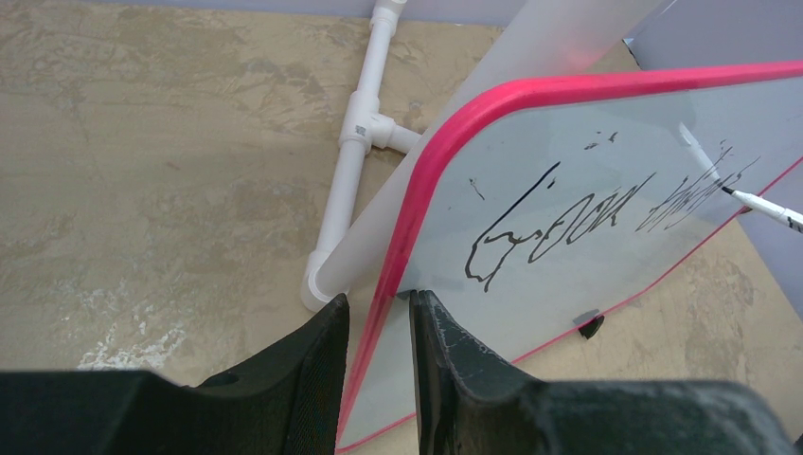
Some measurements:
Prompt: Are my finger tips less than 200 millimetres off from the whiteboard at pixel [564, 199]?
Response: yes

